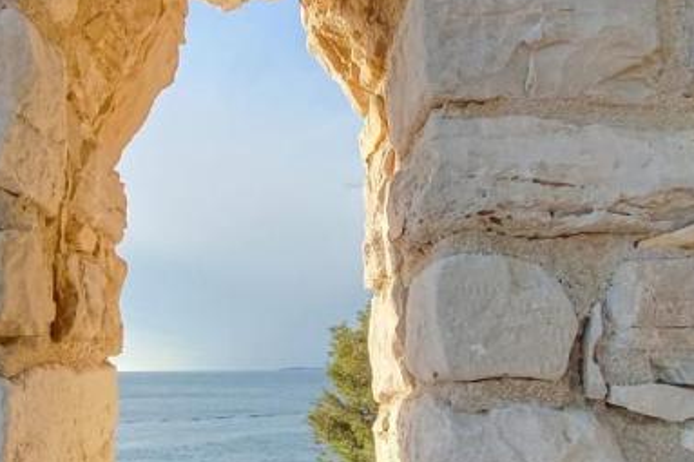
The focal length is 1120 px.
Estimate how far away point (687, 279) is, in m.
1.31
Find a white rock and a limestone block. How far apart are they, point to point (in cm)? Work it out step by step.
White rock: pixel (520, 35), depth: about 137.0 cm
Limestone block: pixel (549, 178), depth: about 133.4 cm
Gap across the image: about 18.0 cm
Depth gap = 137.0 - 133.4 = 3.6 cm
Total distance = sqrt(gap across the image^2 + depth gap^2) = sqrt(18.0^2 + 3.6^2) = 18.4 cm
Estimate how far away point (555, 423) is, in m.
1.28
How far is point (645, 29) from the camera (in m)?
1.38
